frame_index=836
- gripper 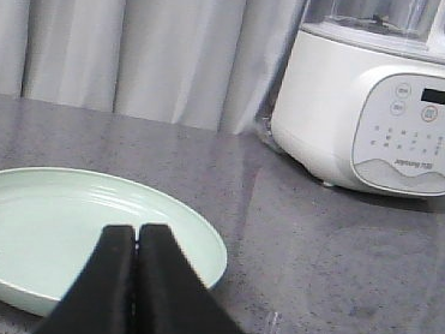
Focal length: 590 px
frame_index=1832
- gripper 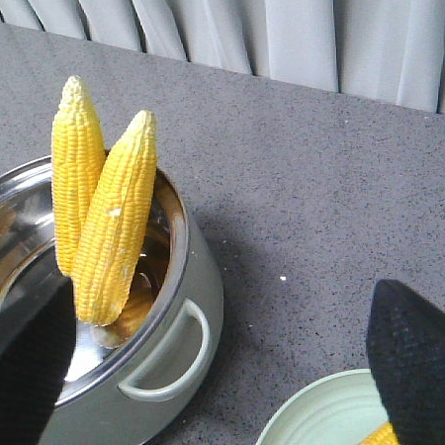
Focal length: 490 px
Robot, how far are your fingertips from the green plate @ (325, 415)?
approx. 304 millimeters
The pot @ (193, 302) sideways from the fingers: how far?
22 millimeters left
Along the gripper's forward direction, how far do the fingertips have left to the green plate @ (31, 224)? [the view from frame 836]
approx. 282 millimeters
